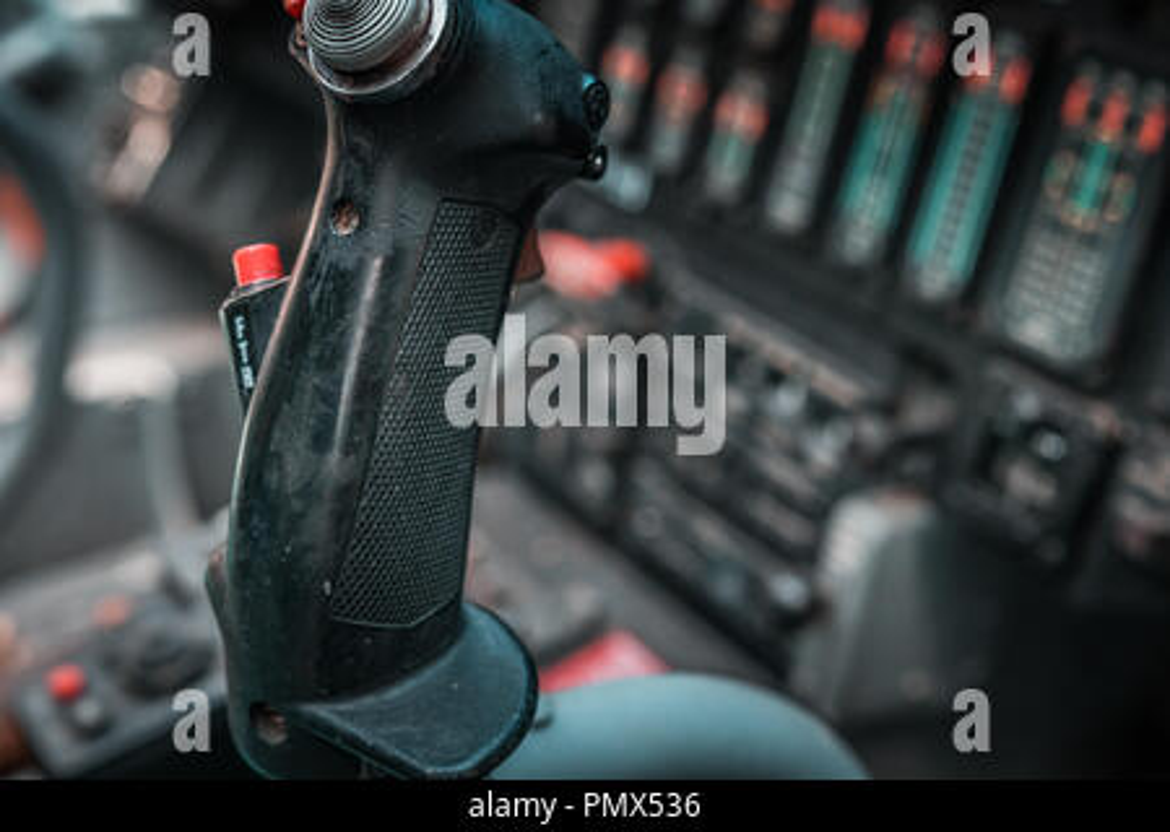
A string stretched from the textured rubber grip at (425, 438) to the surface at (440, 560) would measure 2.9 centimeters.
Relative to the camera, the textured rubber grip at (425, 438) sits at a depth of 37.1 centimeters.
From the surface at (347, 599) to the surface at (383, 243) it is 7.7 centimeters.
